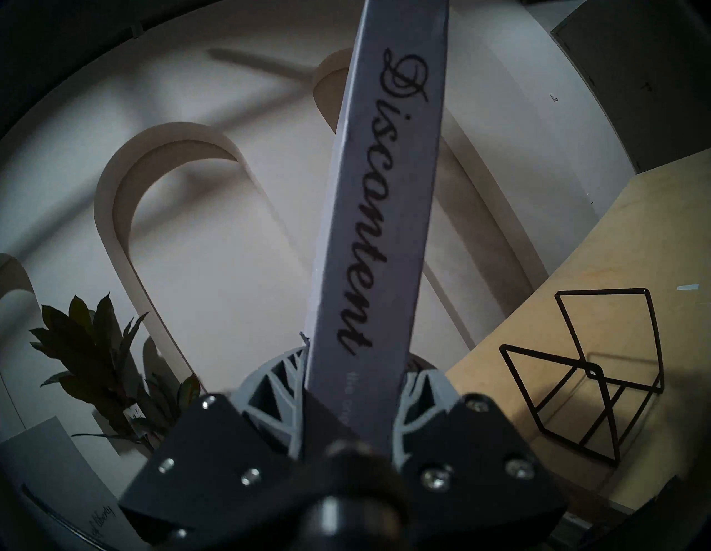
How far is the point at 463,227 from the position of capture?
5.764 ft

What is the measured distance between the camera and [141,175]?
1342mm

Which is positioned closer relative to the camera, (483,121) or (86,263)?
(86,263)

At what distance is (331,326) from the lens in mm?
87

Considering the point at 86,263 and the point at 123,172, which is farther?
the point at 123,172

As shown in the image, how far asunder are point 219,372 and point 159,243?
0.749 metres

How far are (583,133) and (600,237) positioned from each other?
2671 millimetres

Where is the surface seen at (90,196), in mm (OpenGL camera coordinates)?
(-1270, 378, -1101)

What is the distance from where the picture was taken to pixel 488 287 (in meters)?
1.747

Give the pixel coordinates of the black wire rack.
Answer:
(588, 377)

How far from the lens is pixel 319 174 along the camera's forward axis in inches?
54.39

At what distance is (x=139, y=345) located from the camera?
109.2 cm

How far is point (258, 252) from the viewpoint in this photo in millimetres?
1443

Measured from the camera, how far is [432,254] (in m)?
1.684

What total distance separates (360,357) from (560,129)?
3172 millimetres

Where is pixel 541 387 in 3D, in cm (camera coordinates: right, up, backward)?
(28.1, -16.6, -35.3)

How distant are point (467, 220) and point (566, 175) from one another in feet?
3.093

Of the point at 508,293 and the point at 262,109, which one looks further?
the point at 508,293
